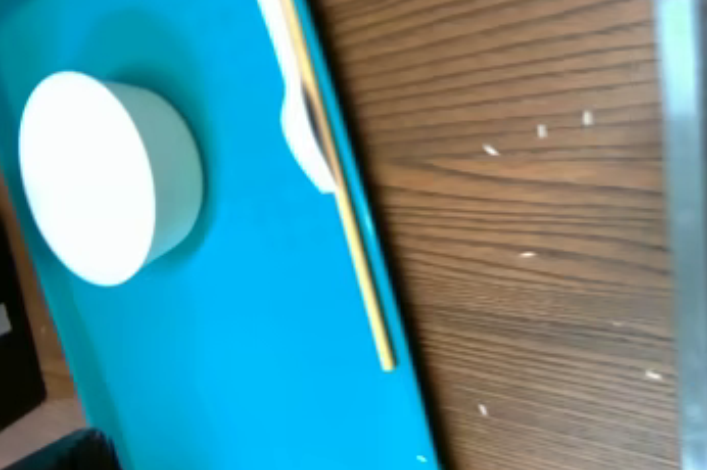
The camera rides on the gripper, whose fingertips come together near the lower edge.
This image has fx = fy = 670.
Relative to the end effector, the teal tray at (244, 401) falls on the left.
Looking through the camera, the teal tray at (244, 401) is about 16.3 inches away.
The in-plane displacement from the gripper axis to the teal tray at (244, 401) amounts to 4.6 inches to the left and 8.0 inches down.
